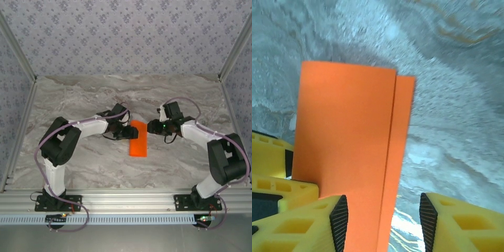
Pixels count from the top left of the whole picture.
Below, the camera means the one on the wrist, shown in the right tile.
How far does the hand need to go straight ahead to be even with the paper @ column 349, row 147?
The axial distance from the jaws to the paper @ column 349, row 147 is 0.063 m.
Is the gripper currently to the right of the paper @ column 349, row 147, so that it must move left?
yep
